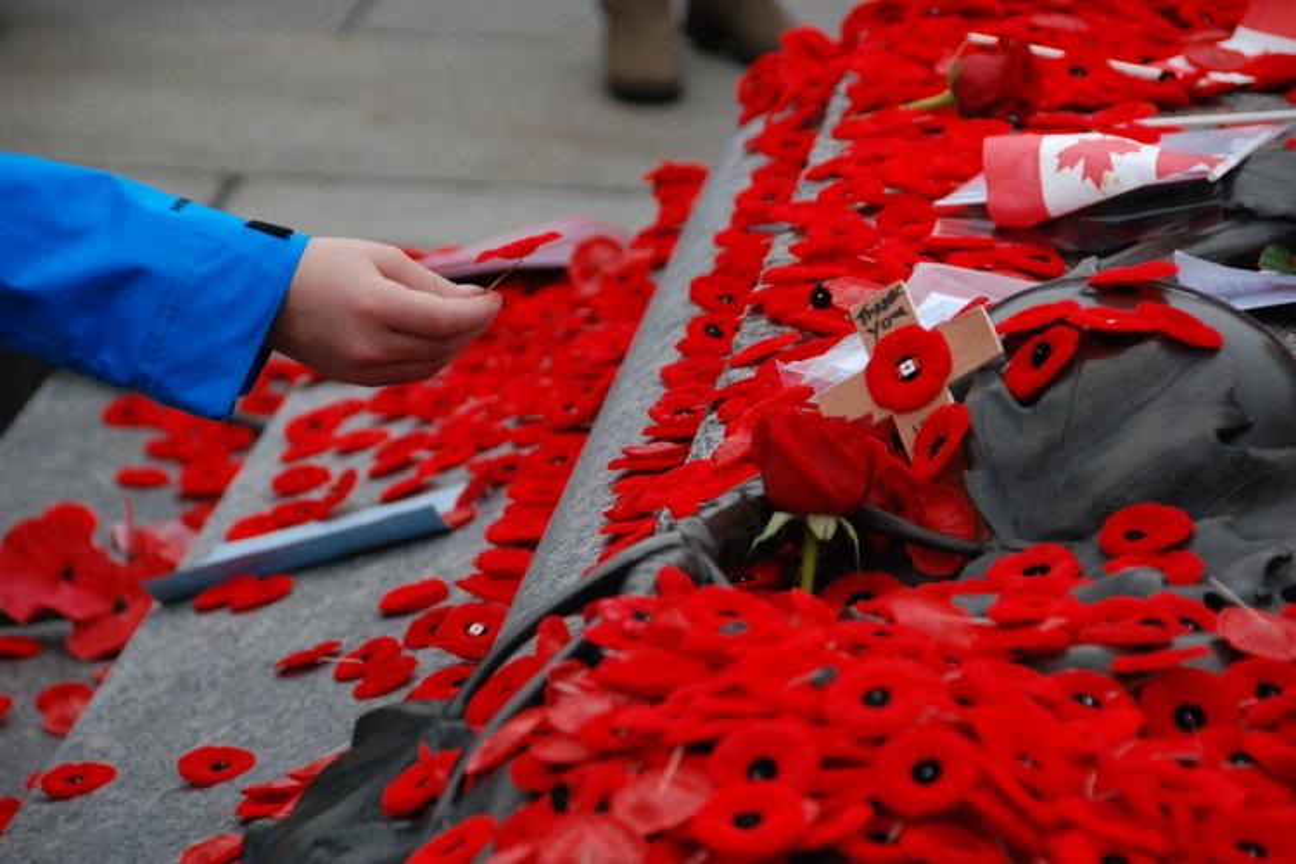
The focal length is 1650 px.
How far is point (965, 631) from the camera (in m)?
0.672
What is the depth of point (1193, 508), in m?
0.746
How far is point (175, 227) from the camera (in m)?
0.831
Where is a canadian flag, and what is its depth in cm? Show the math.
Position in the image: (1072, 173)
Edge pixels: (985, 184), (1222, 159)
Size in pixels = sqrt((1222 - 985)^2 + (184 - 159)^2) = 238 px
True size: about 14.0 cm
Distance = focal length * true size / size in pixels = 1650 * 14.0 / 238 = 97.1 cm
